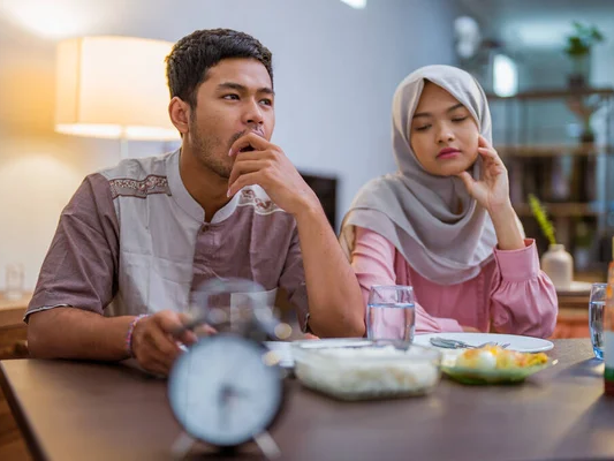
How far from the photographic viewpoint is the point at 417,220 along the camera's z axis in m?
2.00

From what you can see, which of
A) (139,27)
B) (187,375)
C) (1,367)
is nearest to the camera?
(187,375)

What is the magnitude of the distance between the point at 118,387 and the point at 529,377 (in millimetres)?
586

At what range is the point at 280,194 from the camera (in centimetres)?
149

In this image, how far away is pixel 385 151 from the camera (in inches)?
241

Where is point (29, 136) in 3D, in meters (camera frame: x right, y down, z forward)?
(-1.01, -0.34, 2.78)

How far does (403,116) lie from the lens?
208cm

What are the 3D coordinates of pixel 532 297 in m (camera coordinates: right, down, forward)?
(0.53, 0.16, 1.80)

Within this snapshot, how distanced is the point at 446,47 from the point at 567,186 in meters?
1.81

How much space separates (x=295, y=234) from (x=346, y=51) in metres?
3.82

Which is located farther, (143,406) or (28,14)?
(28,14)

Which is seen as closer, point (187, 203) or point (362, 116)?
point (187, 203)

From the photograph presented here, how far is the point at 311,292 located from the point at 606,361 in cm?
61

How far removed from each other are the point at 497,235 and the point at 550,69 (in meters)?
7.71

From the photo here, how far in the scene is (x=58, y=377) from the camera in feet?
3.54

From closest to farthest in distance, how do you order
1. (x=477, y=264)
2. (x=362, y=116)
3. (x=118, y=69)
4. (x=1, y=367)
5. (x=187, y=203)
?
1. (x=1, y=367)
2. (x=187, y=203)
3. (x=477, y=264)
4. (x=118, y=69)
5. (x=362, y=116)

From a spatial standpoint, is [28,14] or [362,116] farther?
[362,116]

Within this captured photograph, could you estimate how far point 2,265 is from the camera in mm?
2715

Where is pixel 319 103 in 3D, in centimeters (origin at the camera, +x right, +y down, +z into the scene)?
(8, -81, 488)

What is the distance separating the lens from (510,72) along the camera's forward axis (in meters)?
8.29

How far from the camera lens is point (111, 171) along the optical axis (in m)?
1.60

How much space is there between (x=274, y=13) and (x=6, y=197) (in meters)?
2.20

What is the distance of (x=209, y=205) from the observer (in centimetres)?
165
